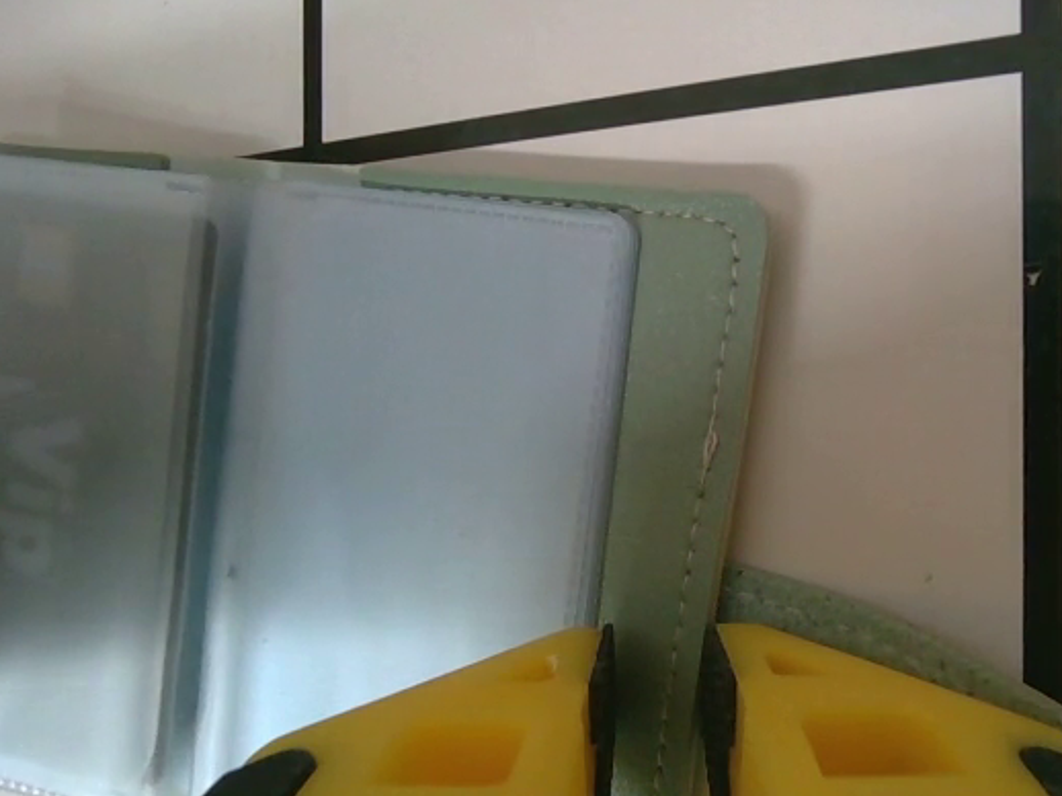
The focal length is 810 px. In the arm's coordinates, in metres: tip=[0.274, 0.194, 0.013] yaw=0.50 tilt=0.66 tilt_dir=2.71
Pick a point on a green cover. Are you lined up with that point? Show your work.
Green cover: at (698, 382)
Where the gripper would land if lowered straight down: (663, 668)
Offset right in the image ≈ 0.006 m
Offset up in the image ≈ 0.033 m
Image right, in the arm's axes = (cos(yaw), sin(yaw)) = (cos(0.50), sin(0.50)) = (0.878, 0.479)
Image up, in the arm's axes = (-sin(yaw), cos(yaw)) = (-0.479, 0.878)
Move = offset right * image right + offset up * image up = 0.006 * (0.878, 0.479) + 0.033 * (-0.479, 0.878) = (-0.011, 0.032) m
Target = tip + move = (0.274, 0.194) + (-0.011, 0.032) = (0.263, 0.226) m
Distance to move = sqrt((-0.011)^2 + 0.032^2) = 0.034 m
Lined up (within 0.02 m)? 0.034 >= 0.02, so no
